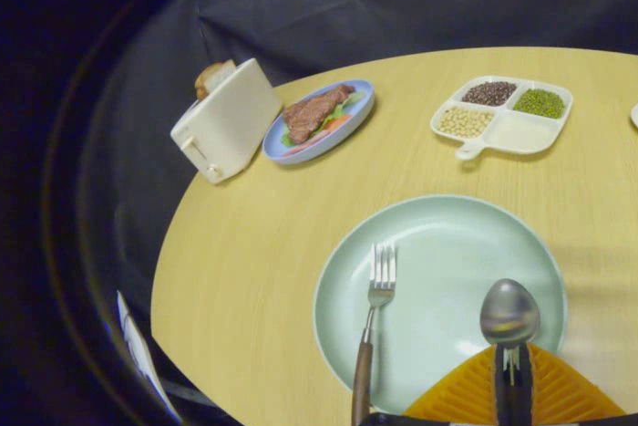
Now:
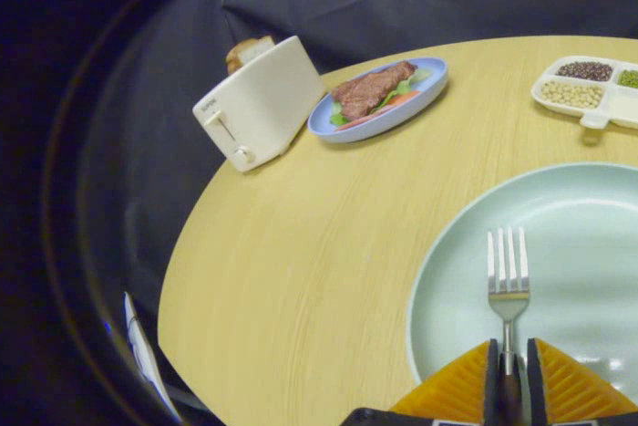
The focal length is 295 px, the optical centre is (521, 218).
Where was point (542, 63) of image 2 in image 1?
[457, 84]
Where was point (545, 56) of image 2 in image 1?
[467, 73]
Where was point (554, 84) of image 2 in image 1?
[454, 110]
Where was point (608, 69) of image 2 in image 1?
[511, 90]
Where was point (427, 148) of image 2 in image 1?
[347, 172]
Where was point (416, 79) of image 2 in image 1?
[350, 103]
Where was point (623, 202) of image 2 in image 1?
[470, 225]
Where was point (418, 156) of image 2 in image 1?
[340, 180]
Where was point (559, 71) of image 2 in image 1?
[465, 94]
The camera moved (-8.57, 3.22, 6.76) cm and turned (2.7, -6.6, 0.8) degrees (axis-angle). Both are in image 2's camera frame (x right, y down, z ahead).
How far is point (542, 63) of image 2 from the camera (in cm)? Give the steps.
In image 1: (457, 84)
Lens distortion: too large to triangulate
Depth by eye ≈ 39.3 cm
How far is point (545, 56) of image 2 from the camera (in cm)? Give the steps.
In image 1: (467, 73)
Lens distortion: too large to triangulate
Depth by eye ≈ 41.5 cm
